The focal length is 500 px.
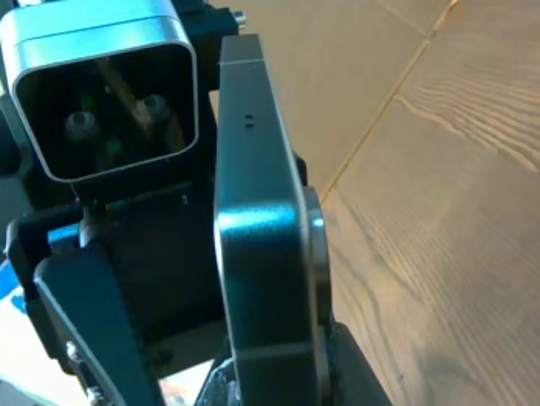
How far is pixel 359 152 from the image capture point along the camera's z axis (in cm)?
92.3

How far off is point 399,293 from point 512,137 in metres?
0.22

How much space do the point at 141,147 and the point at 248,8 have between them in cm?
75.8

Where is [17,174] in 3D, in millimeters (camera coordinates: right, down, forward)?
(-110, -13, 218)

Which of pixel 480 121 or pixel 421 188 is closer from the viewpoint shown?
pixel 480 121

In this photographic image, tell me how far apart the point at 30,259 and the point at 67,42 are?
0.08m

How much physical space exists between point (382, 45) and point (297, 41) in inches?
6.04

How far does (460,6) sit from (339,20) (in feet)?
0.67

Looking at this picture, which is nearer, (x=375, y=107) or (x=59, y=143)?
(x=59, y=143)

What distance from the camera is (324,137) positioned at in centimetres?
94.0

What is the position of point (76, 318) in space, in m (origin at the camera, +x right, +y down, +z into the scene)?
(-0.049, 0.029, 0.127)

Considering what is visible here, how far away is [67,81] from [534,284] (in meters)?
0.43

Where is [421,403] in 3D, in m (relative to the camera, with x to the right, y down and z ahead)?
(0.146, 0.193, 0.489)

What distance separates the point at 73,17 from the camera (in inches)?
4.64

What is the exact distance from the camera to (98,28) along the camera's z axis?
116 mm

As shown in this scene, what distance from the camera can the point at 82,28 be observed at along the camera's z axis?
0.380ft

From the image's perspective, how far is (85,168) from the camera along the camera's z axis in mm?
144

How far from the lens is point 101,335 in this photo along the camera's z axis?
0.414ft

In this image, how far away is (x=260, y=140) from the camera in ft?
0.23

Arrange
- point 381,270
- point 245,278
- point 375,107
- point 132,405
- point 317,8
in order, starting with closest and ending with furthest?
point 245,278, point 132,405, point 381,270, point 317,8, point 375,107

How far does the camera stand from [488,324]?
460mm

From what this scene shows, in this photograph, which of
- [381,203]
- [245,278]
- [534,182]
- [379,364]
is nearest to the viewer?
[245,278]

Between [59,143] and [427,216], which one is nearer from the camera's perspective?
[59,143]
